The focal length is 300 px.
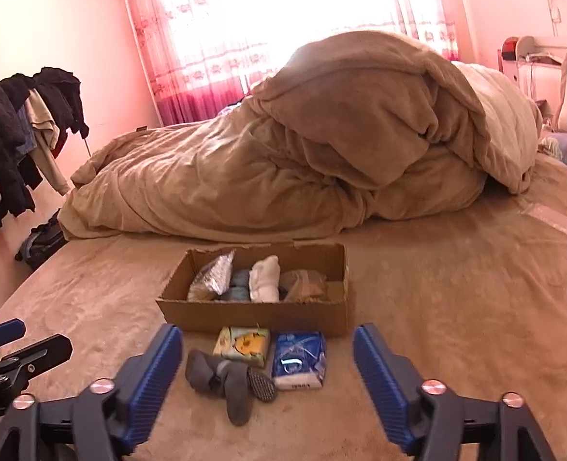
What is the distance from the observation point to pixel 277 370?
1.022 feet

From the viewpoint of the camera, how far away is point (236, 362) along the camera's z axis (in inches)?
12.31

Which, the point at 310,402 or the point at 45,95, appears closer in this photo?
the point at 310,402

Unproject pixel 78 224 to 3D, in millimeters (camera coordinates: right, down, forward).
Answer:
(-672, -30, 815)

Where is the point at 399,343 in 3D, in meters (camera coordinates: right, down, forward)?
(0.142, 0.135, 0.324)

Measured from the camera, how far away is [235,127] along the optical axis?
75.9 cm

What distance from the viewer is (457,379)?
0.845 feet

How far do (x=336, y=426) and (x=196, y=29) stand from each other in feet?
10.462

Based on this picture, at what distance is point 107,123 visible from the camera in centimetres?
222.4

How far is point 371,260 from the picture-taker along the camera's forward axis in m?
0.477

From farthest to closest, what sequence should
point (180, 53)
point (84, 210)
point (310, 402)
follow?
point (180, 53) > point (84, 210) > point (310, 402)

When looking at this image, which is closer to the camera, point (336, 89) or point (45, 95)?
point (336, 89)

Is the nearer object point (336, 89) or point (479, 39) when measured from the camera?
point (336, 89)

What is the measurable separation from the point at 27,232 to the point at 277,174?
1.932 metres

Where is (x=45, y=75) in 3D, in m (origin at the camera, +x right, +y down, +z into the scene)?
(-1.552, -1.075, 1.302)

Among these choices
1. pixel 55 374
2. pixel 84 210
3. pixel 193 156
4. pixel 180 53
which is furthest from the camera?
pixel 180 53

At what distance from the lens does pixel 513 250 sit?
1.366 ft

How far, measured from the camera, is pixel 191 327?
38.9 cm

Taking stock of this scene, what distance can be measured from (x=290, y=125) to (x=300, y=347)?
364 millimetres

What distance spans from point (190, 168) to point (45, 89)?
1651 mm

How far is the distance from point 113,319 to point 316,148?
0.478 meters

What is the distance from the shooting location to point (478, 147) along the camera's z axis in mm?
465

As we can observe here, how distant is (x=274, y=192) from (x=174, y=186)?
0.238 meters
